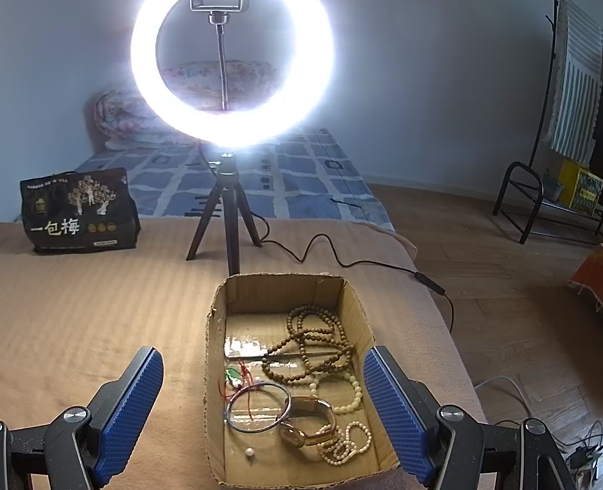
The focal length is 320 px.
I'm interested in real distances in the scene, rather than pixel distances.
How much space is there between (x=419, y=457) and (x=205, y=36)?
5.108 ft

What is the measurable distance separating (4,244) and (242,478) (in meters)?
0.699

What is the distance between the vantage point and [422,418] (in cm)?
7.2

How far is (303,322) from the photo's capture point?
0.419 m

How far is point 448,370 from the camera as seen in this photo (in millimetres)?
383

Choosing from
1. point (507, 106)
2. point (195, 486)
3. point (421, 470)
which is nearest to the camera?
point (421, 470)

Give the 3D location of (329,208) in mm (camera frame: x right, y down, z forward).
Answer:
(67, -88, 756)

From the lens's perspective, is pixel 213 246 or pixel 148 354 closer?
pixel 148 354

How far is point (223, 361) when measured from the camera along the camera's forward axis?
345 mm

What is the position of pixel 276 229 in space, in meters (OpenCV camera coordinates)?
(-0.049, -0.030, 0.624)

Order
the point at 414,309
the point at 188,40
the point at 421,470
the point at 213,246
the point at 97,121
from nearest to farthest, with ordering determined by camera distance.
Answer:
the point at 421,470 → the point at 414,309 → the point at 213,246 → the point at 97,121 → the point at 188,40

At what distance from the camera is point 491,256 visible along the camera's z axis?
1.294 metres

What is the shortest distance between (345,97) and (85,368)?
5.425ft

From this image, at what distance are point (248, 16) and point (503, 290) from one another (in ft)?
5.211

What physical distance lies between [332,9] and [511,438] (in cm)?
176.5

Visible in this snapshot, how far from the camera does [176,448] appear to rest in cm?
25.2

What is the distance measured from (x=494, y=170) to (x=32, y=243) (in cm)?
232.4

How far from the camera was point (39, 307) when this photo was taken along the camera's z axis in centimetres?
36.9

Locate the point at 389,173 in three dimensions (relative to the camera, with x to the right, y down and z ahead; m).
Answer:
(0.528, -0.428, 1.809)

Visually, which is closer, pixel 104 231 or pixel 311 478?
pixel 311 478

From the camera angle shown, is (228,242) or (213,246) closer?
(228,242)

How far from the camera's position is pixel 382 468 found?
249 millimetres

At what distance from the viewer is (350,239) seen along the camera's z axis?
0.626 metres
